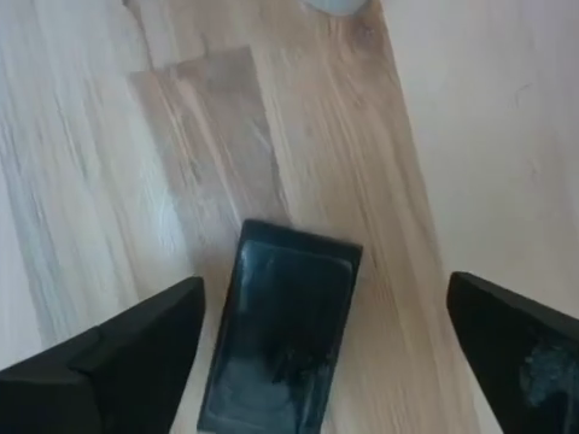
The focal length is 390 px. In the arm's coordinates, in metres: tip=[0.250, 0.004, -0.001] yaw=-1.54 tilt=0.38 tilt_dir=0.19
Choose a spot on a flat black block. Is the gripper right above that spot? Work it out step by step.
Flat black block: pixel (284, 324)
Going straight down, the gripper lands at: (331, 288)
Error right in the picture ≈ -0.013 m
Error up in the picture ≈ -0.011 m
Picture right, in the arm's axes = (cos(yaw), sin(yaw)) = (cos(-1.54), sin(-1.54)) = (0.031, -1.000)
Picture up, in the arm's axes = (-sin(yaw), cos(yaw)) = (1.000, 0.031)
Move = error right * picture right + error up * picture up = -0.013 * (0.031, -1.000) + (-0.011) * (1.000, 0.031) = (-0.011, 0.013) m
Target = tip + move = (0.250, 0.004) + (-0.011, 0.013) = (0.239, 0.017) m
Distance to move = sqrt((-0.011)^2 + 0.013^2) = 0.017 m
Lined up (within 0.02 m)? 0.017 < 0.02, so yes
